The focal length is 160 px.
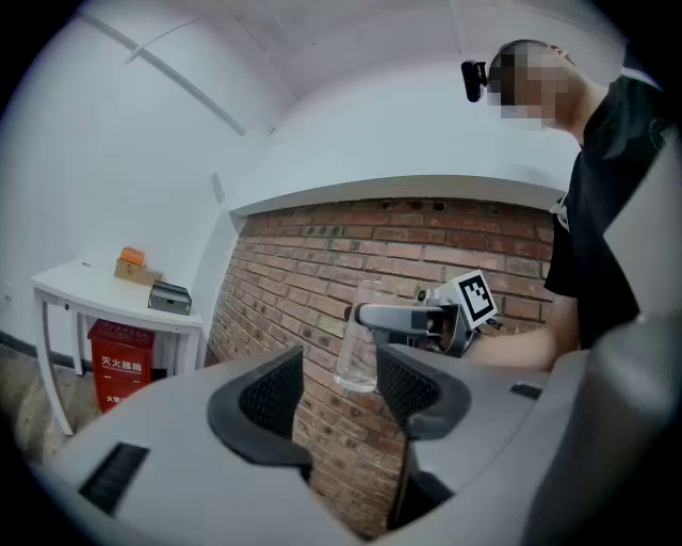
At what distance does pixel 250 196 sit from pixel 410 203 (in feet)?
2.820

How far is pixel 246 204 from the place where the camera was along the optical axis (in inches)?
32.23

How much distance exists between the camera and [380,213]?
54.4 centimetres

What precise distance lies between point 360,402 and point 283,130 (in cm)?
175.4

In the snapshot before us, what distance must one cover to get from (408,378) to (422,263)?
0.430 metres

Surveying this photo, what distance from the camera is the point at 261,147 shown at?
1.095 meters

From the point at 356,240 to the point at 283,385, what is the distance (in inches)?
20.88

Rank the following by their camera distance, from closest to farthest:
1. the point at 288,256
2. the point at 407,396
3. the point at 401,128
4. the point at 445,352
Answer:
the point at 407,396 → the point at 445,352 → the point at 401,128 → the point at 288,256

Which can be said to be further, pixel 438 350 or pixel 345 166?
pixel 345 166

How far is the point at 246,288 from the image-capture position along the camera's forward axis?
2.633 feet

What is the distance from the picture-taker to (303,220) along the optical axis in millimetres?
735

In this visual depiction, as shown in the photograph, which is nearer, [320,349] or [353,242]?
[320,349]

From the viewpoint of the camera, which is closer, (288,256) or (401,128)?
(401,128)

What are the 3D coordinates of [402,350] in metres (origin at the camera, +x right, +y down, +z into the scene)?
(0.033, 0.042, 0.078)

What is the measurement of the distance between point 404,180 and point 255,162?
126.3 cm

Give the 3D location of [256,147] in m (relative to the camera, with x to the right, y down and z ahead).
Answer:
(-0.718, -1.057, 1.068)

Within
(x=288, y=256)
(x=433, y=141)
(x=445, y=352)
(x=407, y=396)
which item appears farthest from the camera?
(x=288, y=256)

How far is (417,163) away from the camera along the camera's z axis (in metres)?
0.389

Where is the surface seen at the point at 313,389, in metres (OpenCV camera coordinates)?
(-0.092, 0.399, 0.471)

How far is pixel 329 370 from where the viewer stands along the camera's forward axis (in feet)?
1.541

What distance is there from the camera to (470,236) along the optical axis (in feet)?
1.261

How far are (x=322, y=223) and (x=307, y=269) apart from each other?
8.18 inches

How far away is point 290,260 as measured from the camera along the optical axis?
69.6 cm
